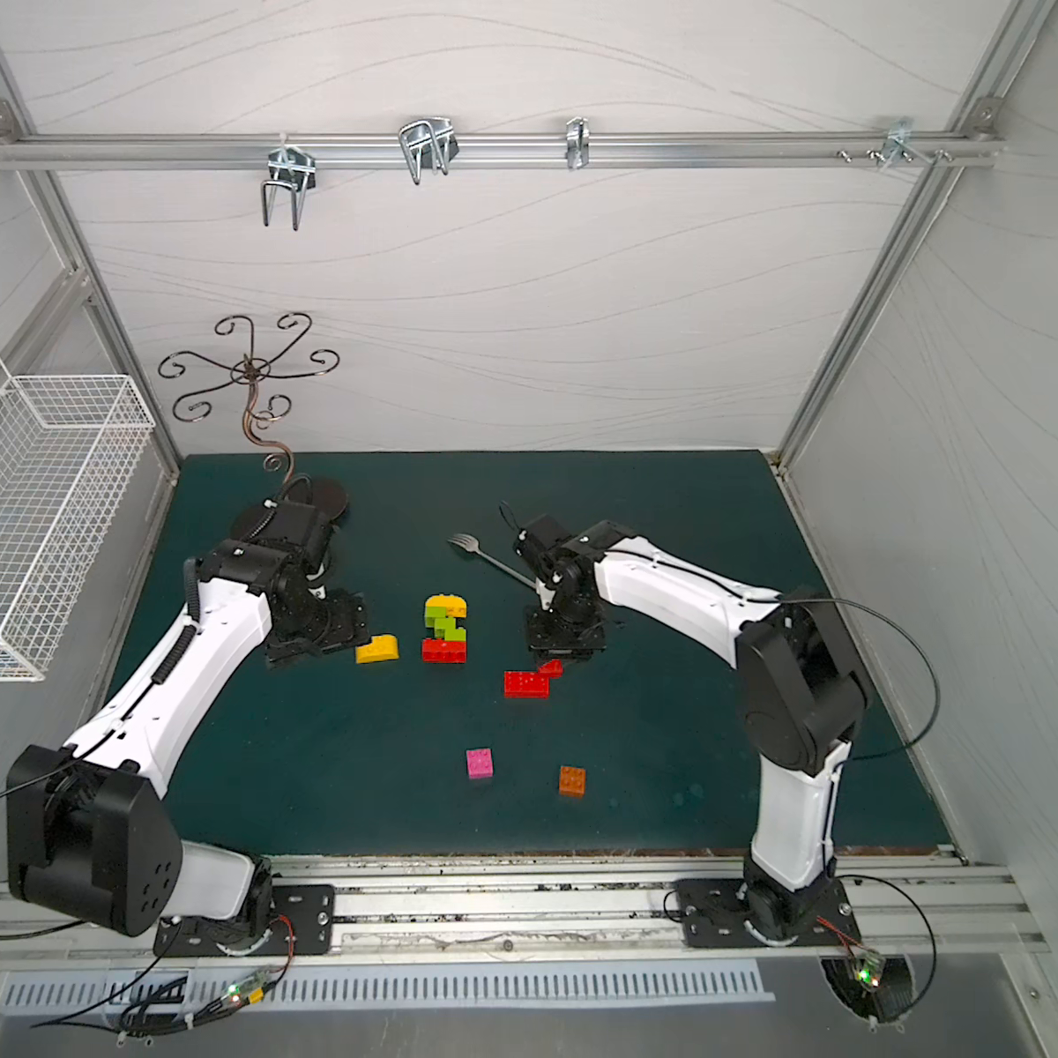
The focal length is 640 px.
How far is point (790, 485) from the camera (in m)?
1.271
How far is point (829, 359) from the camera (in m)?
1.094
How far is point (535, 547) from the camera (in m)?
0.779
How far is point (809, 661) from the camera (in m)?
0.555
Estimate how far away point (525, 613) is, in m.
0.844
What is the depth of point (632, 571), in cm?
63.6
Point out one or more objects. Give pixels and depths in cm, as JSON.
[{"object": "small red brick", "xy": [436, 651], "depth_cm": 95.9}, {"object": "orange brick", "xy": [572, 778], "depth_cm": 84.1}, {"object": "aluminium base rail", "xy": [918, 908], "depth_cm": 68.7}, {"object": "pink brick", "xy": [480, 763], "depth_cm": 85.7}, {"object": "silver metal spoon", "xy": [460, 540], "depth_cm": 110.7}, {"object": "brown metal hook stand", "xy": [325, 501], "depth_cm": 113.9}]
